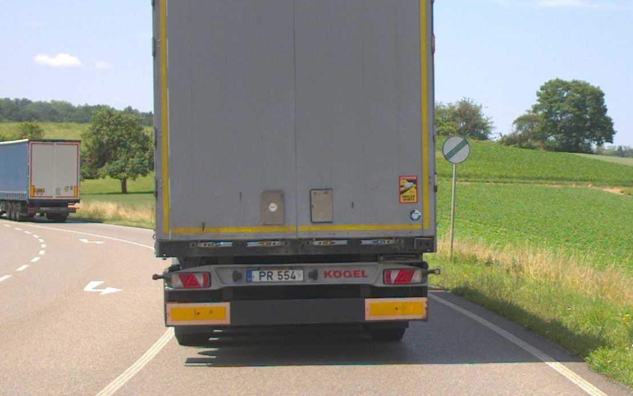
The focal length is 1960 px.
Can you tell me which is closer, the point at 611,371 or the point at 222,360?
the point at 611,371

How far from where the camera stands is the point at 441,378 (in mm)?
16662

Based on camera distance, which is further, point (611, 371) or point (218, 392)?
point (611, 371)

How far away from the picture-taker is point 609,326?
843 inches

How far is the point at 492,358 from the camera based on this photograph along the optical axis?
18.2 m

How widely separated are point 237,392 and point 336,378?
1.48m

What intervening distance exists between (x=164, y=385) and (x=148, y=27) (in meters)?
3.14

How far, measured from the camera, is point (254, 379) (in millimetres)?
16635

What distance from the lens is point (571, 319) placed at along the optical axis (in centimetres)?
2192

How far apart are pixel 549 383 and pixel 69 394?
3878 mm

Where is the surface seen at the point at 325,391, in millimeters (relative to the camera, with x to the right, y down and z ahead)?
(70, 1530, 15588)

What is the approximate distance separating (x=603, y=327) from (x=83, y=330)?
6.13m

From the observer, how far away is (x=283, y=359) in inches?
729

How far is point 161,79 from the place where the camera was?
1707 centimetres

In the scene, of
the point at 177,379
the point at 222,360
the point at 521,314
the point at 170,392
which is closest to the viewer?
the point at 170,392

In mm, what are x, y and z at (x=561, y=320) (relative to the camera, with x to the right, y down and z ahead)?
(2877, 1433, 22893)

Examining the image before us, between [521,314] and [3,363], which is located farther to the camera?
[521,314]

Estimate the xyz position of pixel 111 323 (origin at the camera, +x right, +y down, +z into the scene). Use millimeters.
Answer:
(-2528, 1534, 24254)

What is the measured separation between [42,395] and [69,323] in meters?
8.79

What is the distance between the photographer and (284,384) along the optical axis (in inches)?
637

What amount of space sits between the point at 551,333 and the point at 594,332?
77 cm

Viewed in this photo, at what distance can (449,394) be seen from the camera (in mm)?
15253

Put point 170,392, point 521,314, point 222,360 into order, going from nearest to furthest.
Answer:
point 170,392 → point 222,360 → point 521,314
